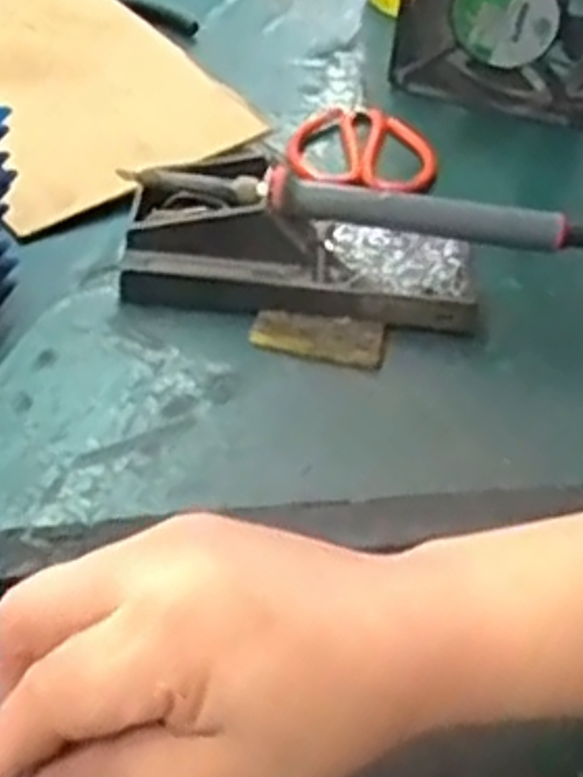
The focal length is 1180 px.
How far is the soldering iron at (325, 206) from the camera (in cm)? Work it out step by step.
Edges: (141, 171), (565, 246)
Real span across the view ≈ 19.3 cm
Span in the image = √((565 - 141)² + (246 - 171)²) = 431 px
Distance = focal length × real span / span in the image = 1180 × 19.3 / 431 = 52.8 cm
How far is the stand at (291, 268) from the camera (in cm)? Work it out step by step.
Edges: (122, 248), (474, 291)
Real span across the view ≈ 16.0 cm
Span in the image = √((474 - 122)² + (291 - 248)²) = 355 px
Distance = focal length × real span / span in the image = 1180 × 16.0 / 355 = 53.2 cm
